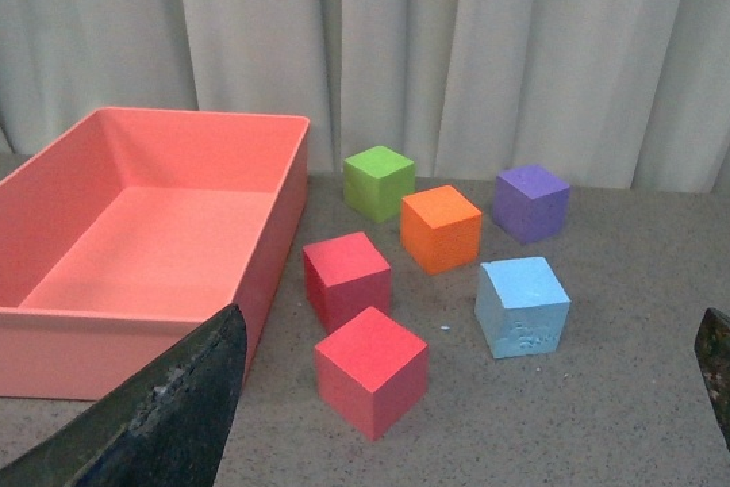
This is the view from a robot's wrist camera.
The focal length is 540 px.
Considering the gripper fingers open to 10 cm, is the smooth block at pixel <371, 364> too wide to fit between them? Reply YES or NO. NO
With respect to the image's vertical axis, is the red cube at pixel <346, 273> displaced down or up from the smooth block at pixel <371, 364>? Up
